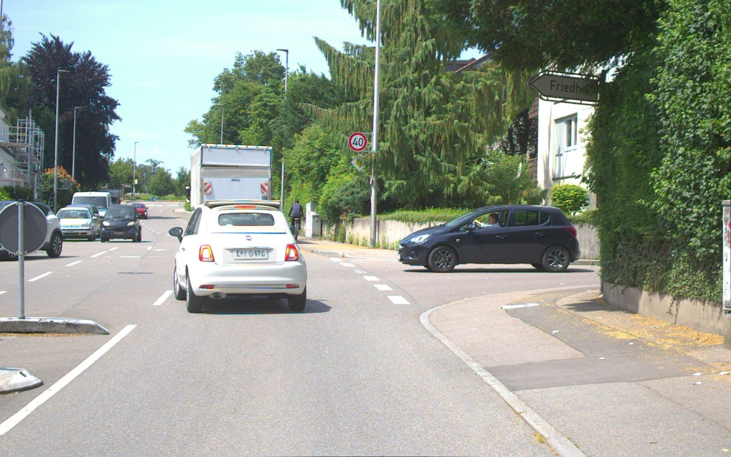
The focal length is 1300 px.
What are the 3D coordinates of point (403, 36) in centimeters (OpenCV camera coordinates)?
(137, -640, 4492)

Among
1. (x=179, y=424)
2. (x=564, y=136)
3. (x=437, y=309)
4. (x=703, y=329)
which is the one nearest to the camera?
(x=179, y=424)

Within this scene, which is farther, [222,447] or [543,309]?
[543,309]

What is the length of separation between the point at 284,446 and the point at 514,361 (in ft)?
14.5

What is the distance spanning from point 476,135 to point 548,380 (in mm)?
30951

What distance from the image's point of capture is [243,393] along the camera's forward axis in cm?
1031

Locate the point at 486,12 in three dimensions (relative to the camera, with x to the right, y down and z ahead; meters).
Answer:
(1.40, -2.37, 14.73)

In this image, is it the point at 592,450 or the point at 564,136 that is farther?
the point at 564,136

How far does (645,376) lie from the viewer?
34.9ft

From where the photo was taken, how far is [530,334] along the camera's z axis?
14184mm

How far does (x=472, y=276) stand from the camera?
26.9m

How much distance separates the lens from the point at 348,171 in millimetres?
52091

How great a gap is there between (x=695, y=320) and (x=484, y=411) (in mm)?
4760

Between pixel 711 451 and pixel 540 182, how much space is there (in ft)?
132

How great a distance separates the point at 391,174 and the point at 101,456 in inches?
1367

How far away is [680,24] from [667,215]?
2.02m

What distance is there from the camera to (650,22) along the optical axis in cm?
1467

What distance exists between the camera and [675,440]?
794 cm

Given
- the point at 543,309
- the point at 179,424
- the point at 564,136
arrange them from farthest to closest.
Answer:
the point at 564,136 > the point at 543,309 > the point at 179,424

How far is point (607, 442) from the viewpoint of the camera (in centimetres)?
802

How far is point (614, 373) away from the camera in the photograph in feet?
35.9

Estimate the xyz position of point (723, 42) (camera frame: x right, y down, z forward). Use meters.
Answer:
(3.41, -1.70, 12.32)

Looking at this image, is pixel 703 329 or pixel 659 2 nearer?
pixel 703 329
